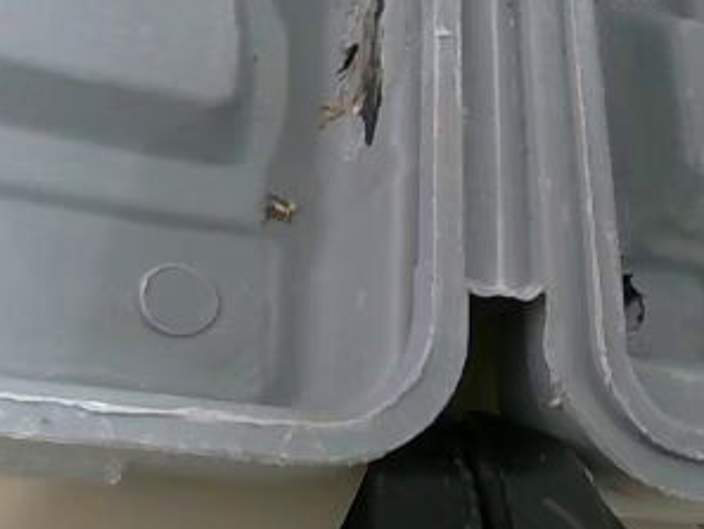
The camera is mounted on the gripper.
Compute the depth of the spot at pixel x=342, y=10 in camera coordinates. Report lengths in centimetres. Answer in JSON.
Answer:
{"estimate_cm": 11.2}
Work out how far the spot at pixel x=183, y=307 is from the camera's viewpoint. Report lengths in centimetres. Answer in JSON.
Answer:
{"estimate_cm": 9.8}
Now determine: the spot at pixel x=449, y=330 or the spot at pixel x=382, y=32, which is farther from the camera? Answer in JSON.
Answer:
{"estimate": "spot at pixel x=382, y=32"}
I want to know how far the spot at pixel x=354, y=333 is from the camera. Report lengths in centimetres. Answer in JSON.
Answer:
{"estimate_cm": 8.8}
